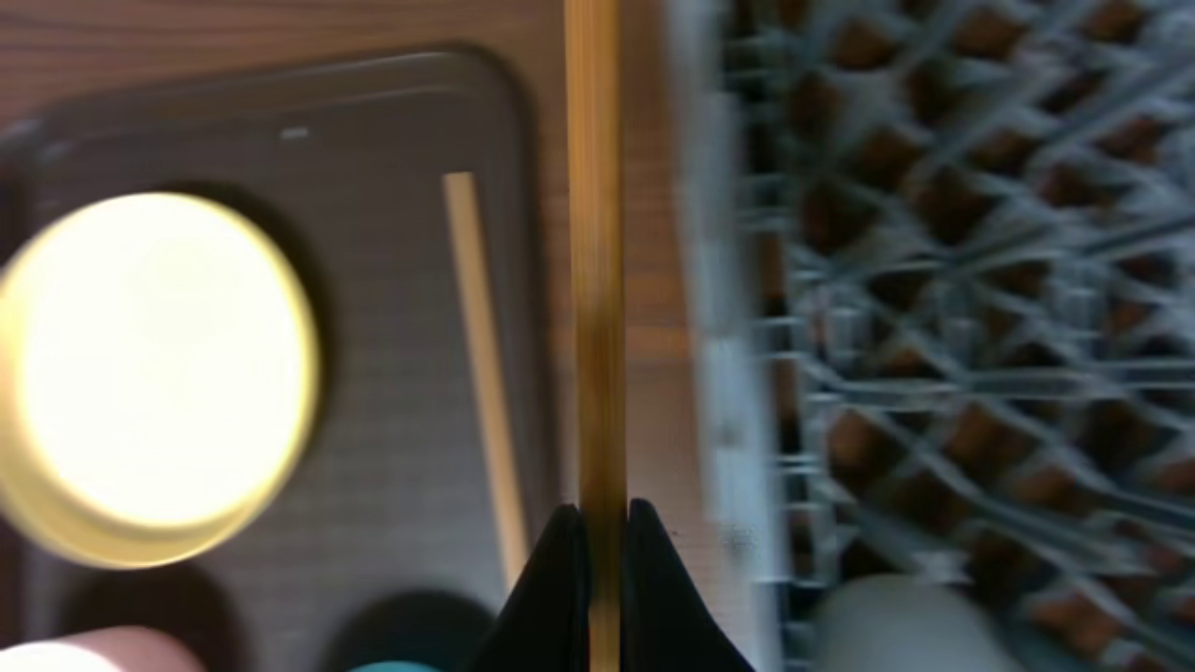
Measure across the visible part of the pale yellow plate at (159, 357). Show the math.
Real span ≈ 18.5 cm
Edge pixels: (158, 195), (158, 562)
Apparent span = 562 - 195 = 367 px
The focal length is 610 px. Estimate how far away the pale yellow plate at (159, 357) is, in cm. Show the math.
Depth = focal length * real span / apparent span = 610 * 18.5 / 367 = 30.7 cm
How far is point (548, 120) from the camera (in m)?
0.309
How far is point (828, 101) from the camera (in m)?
0.282
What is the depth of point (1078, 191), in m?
0.265
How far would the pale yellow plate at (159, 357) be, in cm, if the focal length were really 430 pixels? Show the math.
Depth = focal length * real span / apparent span = 430 * 18.5 / 367 = 21.7 cm
